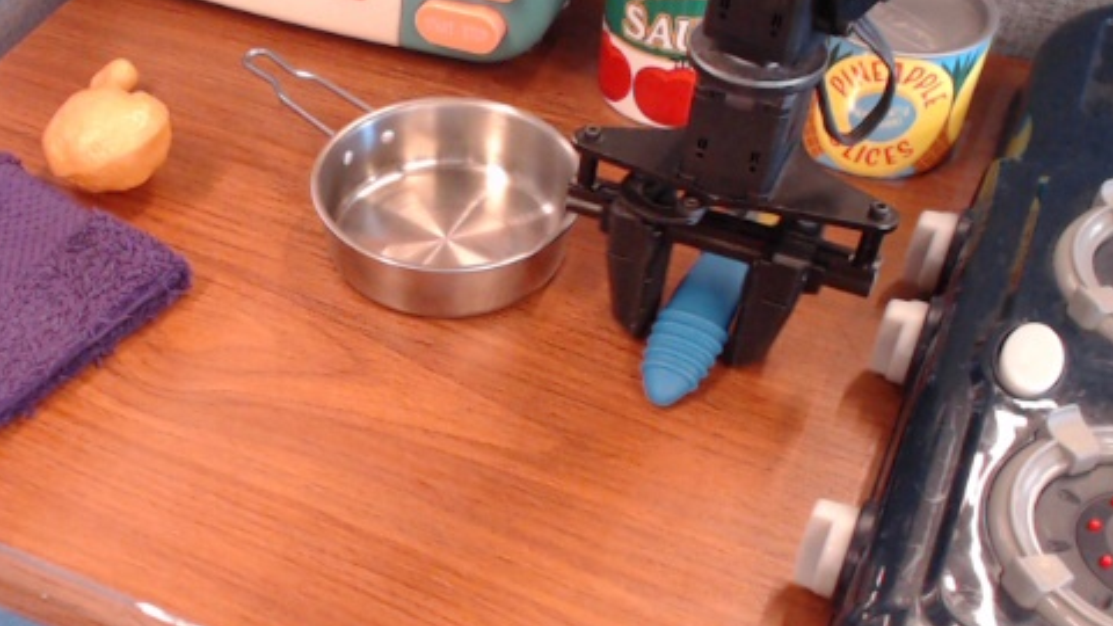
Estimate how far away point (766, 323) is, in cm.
45.5
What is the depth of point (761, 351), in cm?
46.4
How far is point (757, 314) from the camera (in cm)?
45.4
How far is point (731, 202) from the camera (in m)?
0.43
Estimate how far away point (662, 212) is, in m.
0.46
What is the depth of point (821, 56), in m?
0.41
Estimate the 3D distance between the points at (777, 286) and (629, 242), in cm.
4.9
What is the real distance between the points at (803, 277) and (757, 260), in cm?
1.9
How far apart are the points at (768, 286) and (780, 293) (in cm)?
0.4
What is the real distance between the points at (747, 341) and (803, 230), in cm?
4.4
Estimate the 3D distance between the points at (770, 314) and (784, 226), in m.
0.03
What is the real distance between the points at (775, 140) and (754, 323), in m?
0.07
